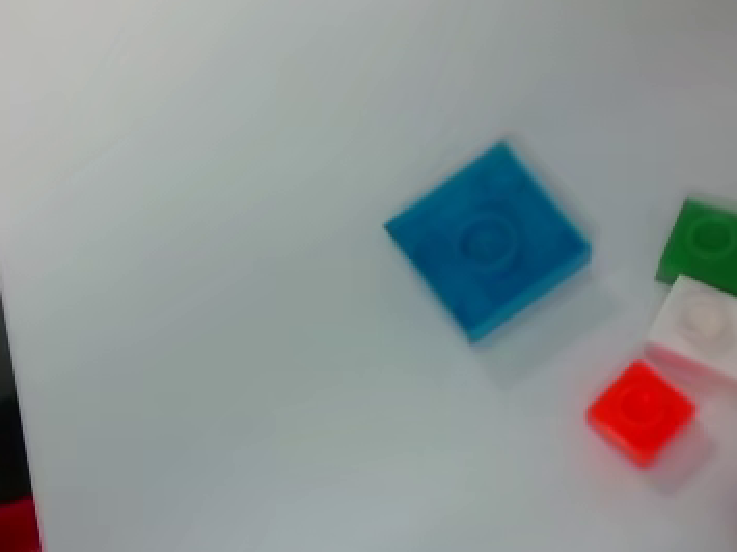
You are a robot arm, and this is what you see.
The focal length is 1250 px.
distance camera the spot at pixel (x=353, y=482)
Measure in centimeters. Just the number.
26.6
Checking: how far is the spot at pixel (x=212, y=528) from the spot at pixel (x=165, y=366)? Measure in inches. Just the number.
1.5
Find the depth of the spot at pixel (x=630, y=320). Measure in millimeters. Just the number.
269
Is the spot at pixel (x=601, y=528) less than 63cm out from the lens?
yes
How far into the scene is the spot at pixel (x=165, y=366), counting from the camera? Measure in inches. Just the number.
11.1
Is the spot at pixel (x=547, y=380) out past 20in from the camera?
no
